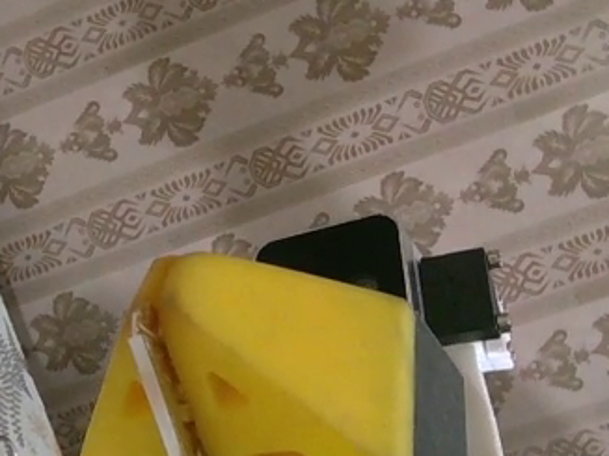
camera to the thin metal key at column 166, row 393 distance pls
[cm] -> 8.9 cm.
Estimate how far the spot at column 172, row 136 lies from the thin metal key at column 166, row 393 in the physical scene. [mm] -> 478 mm.
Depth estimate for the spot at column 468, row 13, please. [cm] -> 55.4 cm.
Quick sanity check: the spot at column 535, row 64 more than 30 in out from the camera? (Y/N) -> N.
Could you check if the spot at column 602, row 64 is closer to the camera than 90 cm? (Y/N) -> Y.
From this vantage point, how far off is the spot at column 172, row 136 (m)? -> 0.551 m.
